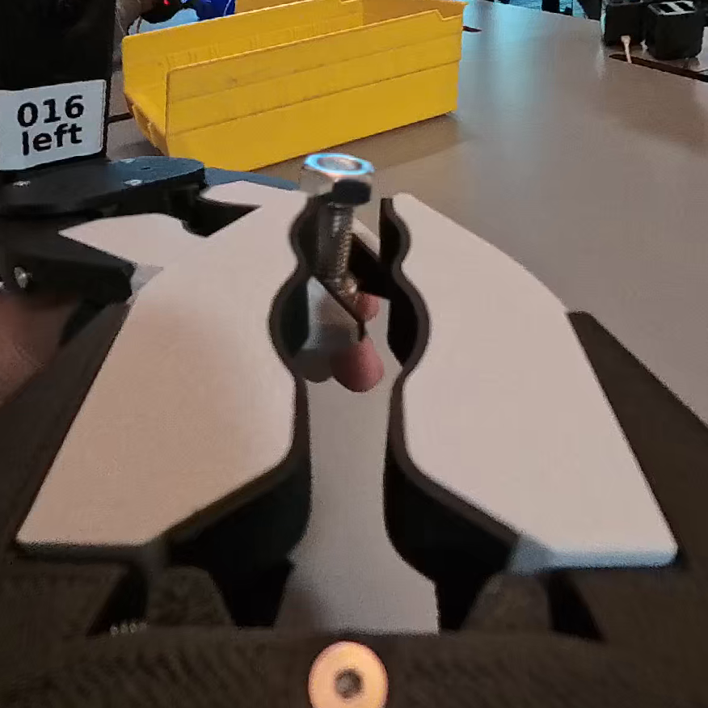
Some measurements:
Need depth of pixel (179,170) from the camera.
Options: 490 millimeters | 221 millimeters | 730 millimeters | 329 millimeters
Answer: 221 millimeters
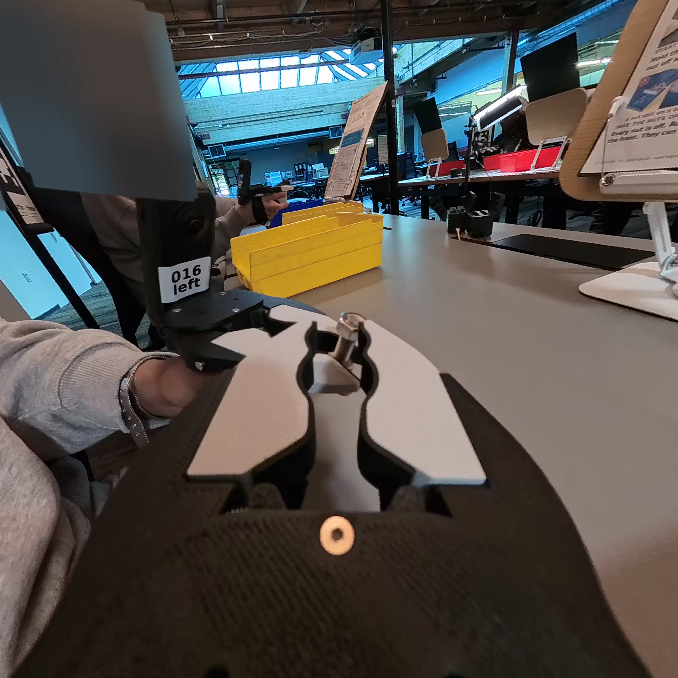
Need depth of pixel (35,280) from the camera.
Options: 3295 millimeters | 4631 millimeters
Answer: 3295 millimeters
